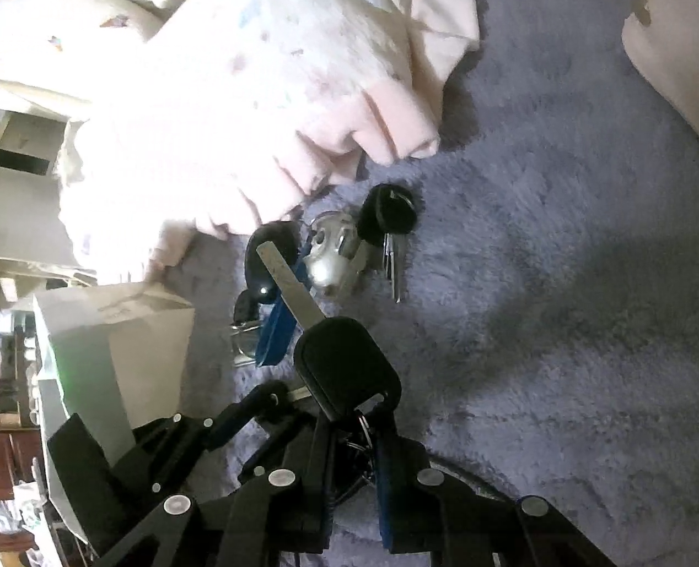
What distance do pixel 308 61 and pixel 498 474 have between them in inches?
11.37

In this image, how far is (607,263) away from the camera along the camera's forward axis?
13.9 centimetres

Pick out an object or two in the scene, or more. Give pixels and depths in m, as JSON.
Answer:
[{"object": "white box", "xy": [117, 345], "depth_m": 0.278}]

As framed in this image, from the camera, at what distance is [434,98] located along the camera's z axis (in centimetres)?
20.3

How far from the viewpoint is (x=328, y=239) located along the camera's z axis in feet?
0.747

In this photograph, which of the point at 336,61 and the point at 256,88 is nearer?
the point at 336,61

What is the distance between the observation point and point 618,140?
0.137 metres

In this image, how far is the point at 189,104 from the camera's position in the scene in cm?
28.9

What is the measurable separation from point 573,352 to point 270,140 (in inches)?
9.48

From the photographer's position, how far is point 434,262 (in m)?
0.196

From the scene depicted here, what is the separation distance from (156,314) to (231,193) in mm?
157

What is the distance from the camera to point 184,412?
0.338 metres

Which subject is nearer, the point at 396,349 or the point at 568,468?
the point at 568,468

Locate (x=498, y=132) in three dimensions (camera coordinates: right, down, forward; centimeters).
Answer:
(9.0, -9.5, 18.0)

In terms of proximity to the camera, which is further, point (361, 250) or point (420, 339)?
point (361, 250)

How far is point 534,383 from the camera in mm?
152

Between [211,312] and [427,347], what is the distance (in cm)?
22.9

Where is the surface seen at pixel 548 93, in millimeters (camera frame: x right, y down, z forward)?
(122, -124, 162)
